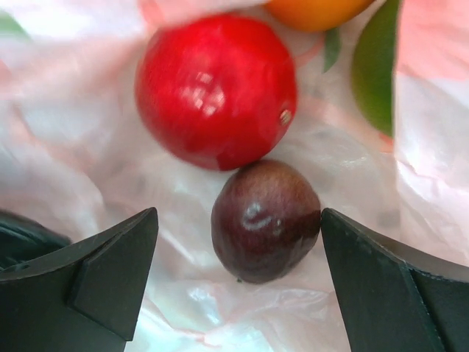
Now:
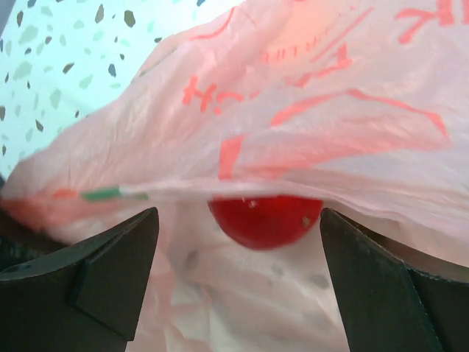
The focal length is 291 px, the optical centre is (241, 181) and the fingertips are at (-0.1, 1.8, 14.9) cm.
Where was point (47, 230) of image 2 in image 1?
out of view
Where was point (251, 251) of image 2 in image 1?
[212, 174]
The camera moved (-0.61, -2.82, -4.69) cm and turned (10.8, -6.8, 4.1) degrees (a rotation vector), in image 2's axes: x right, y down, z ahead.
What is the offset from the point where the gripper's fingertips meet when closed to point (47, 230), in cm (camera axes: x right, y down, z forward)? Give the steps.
In image 1: out of view, so can't triangulate
Depth by eye ~ 13.7 cm
Right of the camera ~ -9.3 cm
Down from the camera ~ 2.3 cm
From the fingertips = (right, down, depth) - fingertips = (-9.3, 2.3, 13.7) - (-0.1, 1.8, 14.9) = (-9.2, 0.5, -1.2) cm
Between the fingers? no
